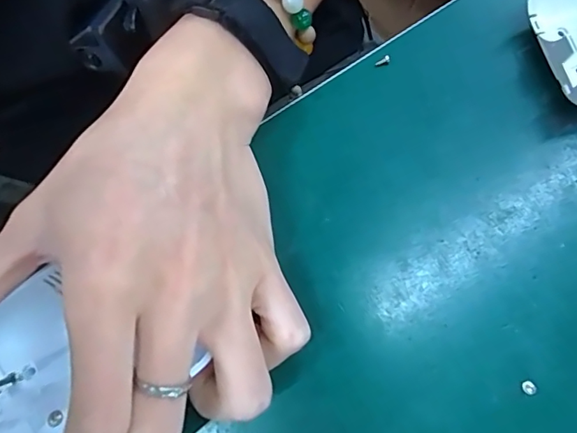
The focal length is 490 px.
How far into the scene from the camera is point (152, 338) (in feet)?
0.548

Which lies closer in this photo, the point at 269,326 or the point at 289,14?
the point at 269,326

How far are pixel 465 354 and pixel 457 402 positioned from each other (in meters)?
0.018

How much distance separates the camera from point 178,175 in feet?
0.586

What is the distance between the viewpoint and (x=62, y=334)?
209 millimetres

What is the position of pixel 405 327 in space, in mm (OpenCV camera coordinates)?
(49, 44, 205)

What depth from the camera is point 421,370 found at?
0.658 ft

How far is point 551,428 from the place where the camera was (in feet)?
0.625

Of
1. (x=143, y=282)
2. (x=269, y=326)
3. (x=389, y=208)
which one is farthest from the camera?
(x=389, y=208)

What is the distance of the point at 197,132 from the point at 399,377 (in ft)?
0.410

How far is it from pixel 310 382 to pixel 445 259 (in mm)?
75

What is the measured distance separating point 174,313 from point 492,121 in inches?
6.46

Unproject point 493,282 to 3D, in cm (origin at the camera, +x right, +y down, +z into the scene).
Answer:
(8.6, 2.7, 20.4)

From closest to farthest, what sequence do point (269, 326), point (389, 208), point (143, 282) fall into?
1. point (143, 282)
2. point (269, 326)
3. point (389, 208)

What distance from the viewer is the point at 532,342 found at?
0.198 metres

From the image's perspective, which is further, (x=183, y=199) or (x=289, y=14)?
(x=289, y=14)

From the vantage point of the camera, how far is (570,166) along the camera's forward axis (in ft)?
0.694

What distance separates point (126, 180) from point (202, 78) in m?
0.053

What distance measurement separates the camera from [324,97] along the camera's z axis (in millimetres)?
227

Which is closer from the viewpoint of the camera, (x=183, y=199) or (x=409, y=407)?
(x=183, y=199)

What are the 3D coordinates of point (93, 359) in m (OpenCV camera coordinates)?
(-0.058, 0.042, 0.159)

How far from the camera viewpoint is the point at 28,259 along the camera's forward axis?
0.190 meters

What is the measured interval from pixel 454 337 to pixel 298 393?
0.067m
